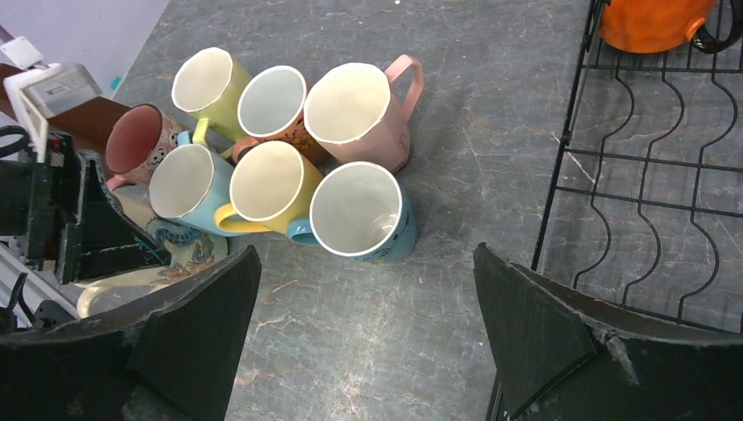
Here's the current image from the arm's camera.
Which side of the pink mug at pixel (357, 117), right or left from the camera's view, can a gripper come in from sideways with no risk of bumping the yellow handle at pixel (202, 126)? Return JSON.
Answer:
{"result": "right"}
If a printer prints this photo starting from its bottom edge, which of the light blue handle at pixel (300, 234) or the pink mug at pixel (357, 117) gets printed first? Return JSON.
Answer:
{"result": "the light blue handle"}
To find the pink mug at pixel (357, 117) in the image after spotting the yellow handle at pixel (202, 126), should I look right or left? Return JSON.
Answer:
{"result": "right"}
